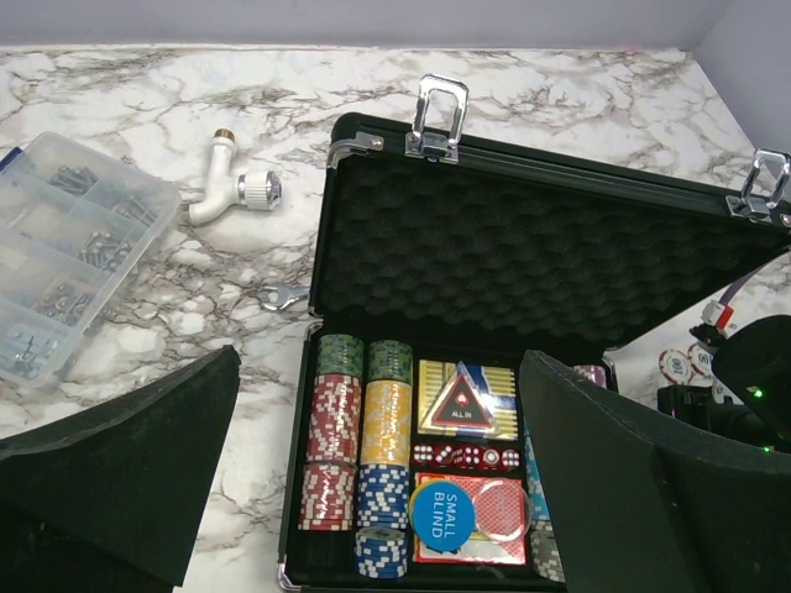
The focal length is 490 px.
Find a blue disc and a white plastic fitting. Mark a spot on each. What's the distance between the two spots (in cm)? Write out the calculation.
Blue disc: pixel (443, 512), depth ~ 37.3 cm
White plastic fitting: pixel (253, 190), depth ~ 46.6 cm
Gap in the image plane ~ 32.1 cm
Depth gap = 46.6 - 37.3 = 9.3 cm
Distance = sqrt(gap in the image plane**2 + depth gap**2) = sqrt(32.1**2 + 9.3**2) = 33.4 cm
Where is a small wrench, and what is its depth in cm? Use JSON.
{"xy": [287, 295], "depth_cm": 45.9}
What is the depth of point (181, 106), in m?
0.527
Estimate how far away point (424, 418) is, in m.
0.407
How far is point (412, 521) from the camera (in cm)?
36.8
